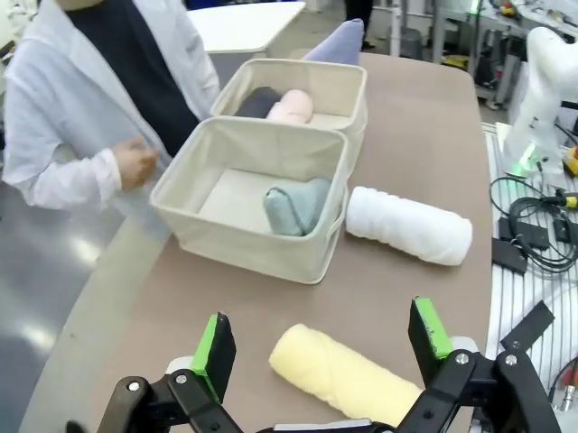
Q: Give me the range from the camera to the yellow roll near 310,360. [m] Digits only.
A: 0.389
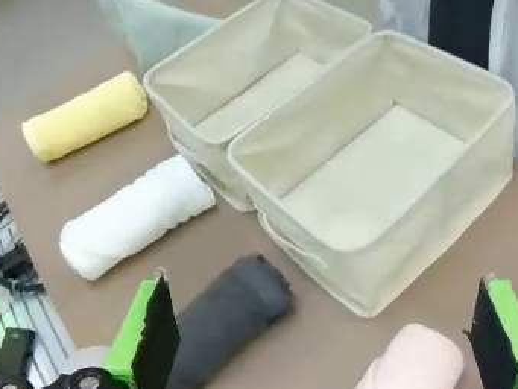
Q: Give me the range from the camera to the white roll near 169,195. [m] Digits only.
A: 0.702
